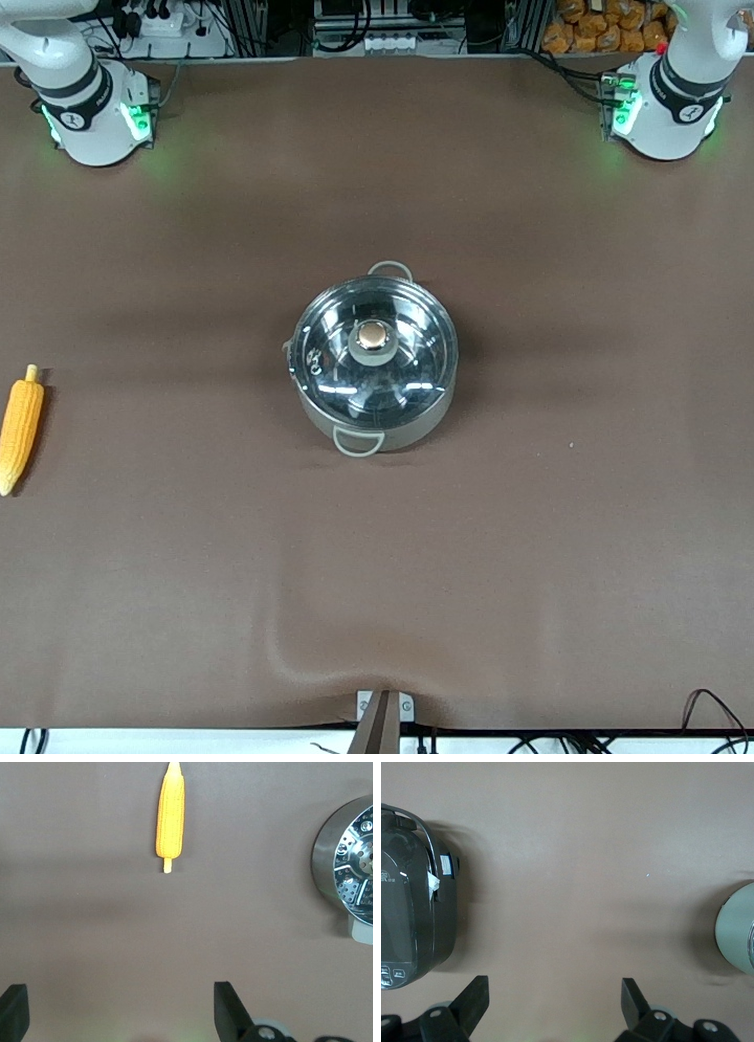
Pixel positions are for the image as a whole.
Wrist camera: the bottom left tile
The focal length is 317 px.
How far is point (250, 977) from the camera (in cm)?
67.3
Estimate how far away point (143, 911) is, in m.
0.65
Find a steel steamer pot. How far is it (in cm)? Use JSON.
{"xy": [325, 851], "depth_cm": 57.8}
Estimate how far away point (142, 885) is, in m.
0.64
